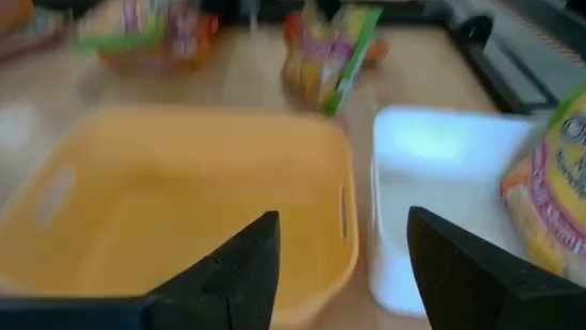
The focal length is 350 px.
Taking depth into account, the orange tray located at (169, 195) and the white tray located at (446, 164) are 258 millimetres apart.
Taking depth into account, the surface at (77, 155) and the surface at (253, 198) are 139 millimetres apart.
Taking depth into account, the surface at (76, 233) and the surface at (109, 224) are 33 millimetres apart.
Taking depth into account, the surface at (381, 35) and the surface at (301, 208) are 378 millimetres apart.
In this image, the depth of the orange tray located at (169, 195) is roughly 313 millimetres.
From where the picture was taken, the surface at (253, 198) is about 311 millimetres away.
Depth-wise, of the surface at (301, 208) and the surface at (76, 233), the nearer is the surface at (76, 233).
The white tray located at (446, 164) has a depth from the camera of 325 millimetres.
